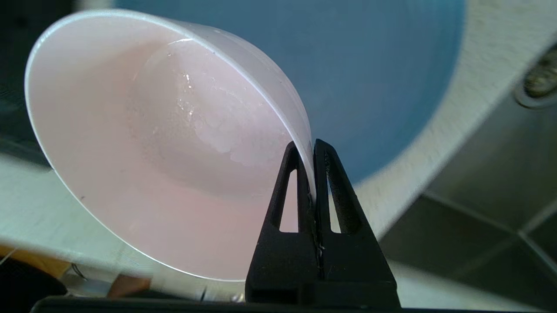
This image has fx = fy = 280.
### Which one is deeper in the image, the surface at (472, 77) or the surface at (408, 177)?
The surface at (408, 177).

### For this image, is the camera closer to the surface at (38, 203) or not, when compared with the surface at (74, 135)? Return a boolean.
False

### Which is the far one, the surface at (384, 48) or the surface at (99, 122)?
The surface at (384, 48).

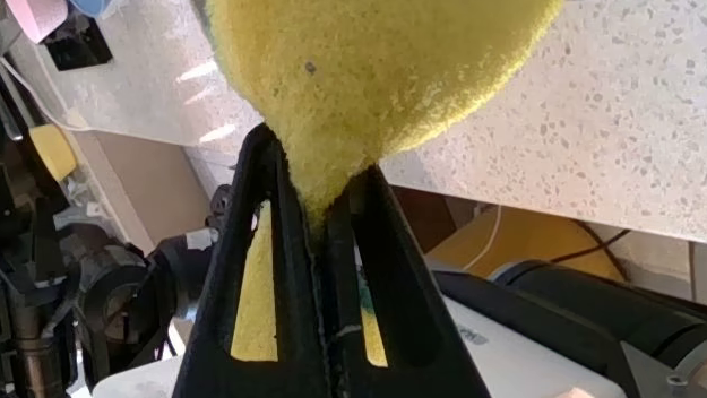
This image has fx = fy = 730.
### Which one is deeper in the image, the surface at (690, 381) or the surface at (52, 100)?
The surface at (52, 100).

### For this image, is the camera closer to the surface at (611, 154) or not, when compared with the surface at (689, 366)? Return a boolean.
True

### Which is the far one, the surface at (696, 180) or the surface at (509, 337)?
The surface at (509, 337).

